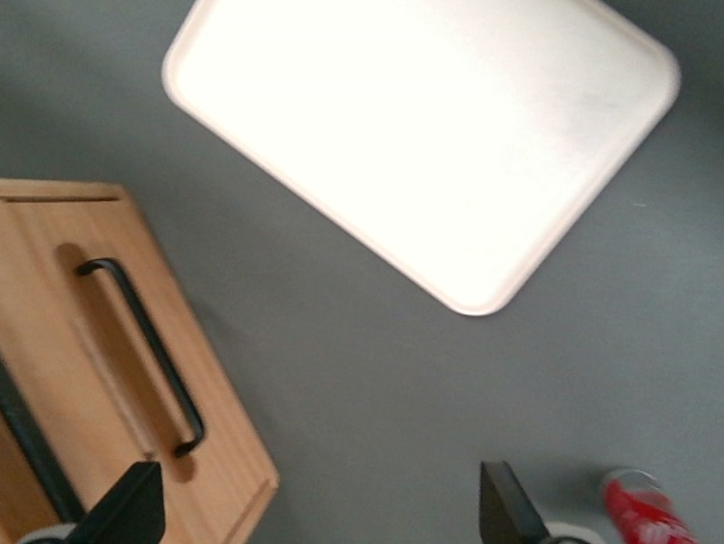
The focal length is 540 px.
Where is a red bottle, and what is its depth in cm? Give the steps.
Pixel: (654, 532)
Endpoints: (621, 533), (671, 508)
Apparent size = sqrt((671 - 621)**2 + (533 - 508)**2) = 56 px
Actual size ~ 4.7 cm
Depth = focal length * actual size / apparent size = 540 * 4.7 / 56 = 45.3 cm
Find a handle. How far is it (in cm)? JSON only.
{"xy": [111, 265], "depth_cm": 41.3}
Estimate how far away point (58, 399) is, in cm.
34.3
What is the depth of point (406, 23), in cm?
46.3
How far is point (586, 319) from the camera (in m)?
0.481
